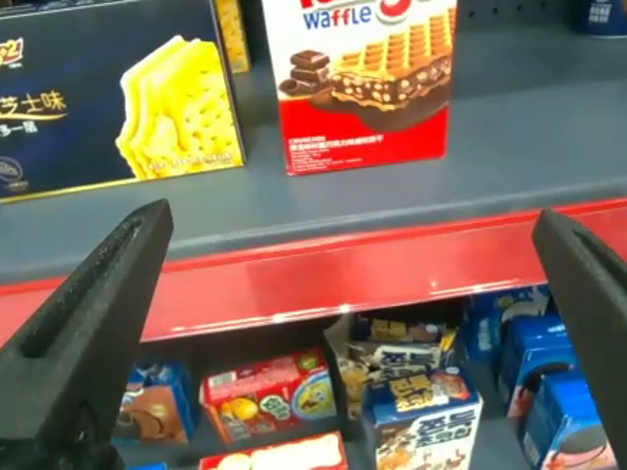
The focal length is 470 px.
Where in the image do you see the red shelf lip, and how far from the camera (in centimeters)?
(286, 279), 25.0 centimeters

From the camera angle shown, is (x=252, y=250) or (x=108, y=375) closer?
(x=108, y=375)

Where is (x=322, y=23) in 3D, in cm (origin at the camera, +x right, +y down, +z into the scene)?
(0.5, -10.6, 23.8)

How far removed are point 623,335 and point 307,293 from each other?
0.178 m

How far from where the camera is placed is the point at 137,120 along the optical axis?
0.286 meters

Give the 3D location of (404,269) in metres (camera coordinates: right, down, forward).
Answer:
(0.049, 0.018, 0.253)

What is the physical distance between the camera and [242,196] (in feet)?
0.939

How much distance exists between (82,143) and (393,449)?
398 millimetres

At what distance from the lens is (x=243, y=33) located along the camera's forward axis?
0.440 m

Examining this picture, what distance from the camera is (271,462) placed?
503 millimetres

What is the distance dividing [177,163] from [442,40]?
175 mm

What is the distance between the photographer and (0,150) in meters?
0.295

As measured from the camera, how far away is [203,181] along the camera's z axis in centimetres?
30.6

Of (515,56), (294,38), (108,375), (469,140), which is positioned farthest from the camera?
(515,56)

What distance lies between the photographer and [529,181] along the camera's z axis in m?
0.269

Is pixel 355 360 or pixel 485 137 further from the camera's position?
pixel 355 360

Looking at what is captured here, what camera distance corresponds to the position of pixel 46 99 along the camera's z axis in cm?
27.6
